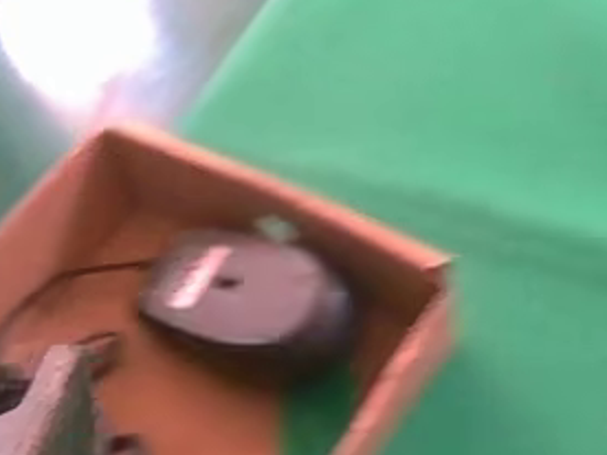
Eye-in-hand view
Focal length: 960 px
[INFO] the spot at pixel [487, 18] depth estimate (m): 0.50
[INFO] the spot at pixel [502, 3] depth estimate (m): 0.50
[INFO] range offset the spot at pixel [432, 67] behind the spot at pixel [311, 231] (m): 0.08
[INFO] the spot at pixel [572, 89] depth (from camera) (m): 0.46
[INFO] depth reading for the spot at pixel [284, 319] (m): 0.39
